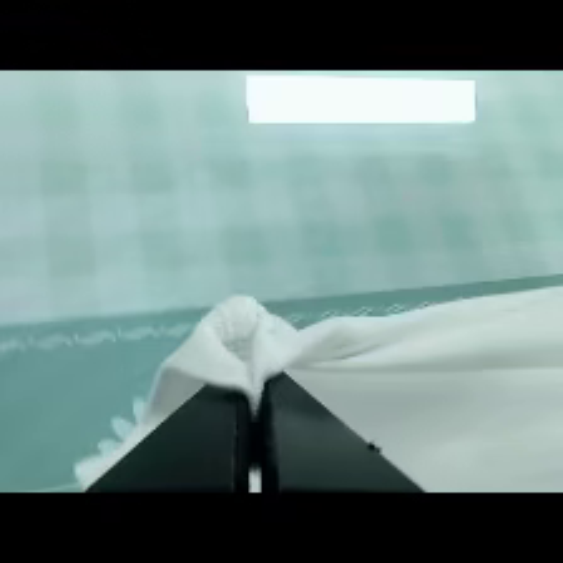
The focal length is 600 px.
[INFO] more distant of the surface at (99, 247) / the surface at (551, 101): The surface at (551, 101).
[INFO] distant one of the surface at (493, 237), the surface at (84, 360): The surface at (493, 237).
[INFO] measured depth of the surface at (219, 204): 56.4 cm.
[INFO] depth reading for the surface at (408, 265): 59.6 cm.
